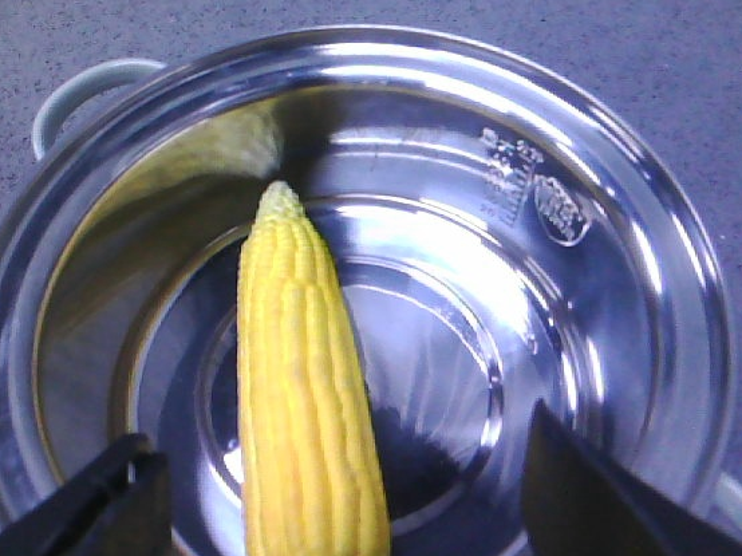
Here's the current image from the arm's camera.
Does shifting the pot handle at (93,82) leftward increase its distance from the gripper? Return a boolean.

True

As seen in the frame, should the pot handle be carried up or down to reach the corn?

Down

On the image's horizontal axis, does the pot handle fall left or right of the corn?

Left

